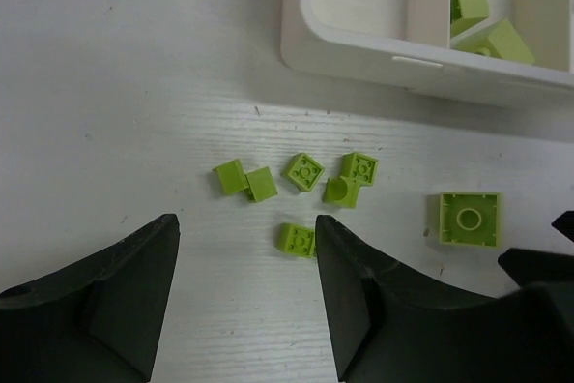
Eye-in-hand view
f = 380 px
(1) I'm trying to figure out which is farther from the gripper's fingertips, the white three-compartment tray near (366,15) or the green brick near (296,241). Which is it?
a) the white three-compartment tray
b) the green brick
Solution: a) the white three-compartment tray
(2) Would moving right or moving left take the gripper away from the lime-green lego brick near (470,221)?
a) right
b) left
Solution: b) left
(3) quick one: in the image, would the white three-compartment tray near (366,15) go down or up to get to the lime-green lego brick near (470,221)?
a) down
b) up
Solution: a) down
